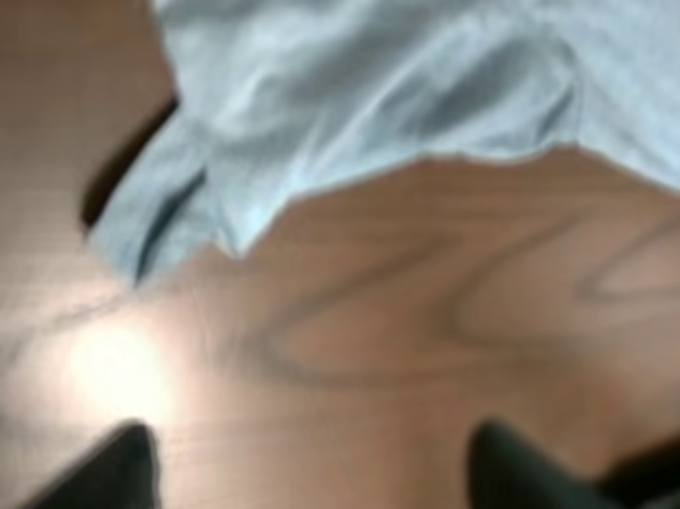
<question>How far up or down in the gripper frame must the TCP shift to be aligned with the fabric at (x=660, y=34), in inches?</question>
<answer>up: 1.3</answer>
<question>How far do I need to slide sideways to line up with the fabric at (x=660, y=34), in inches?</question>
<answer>right: 6.6</answer>
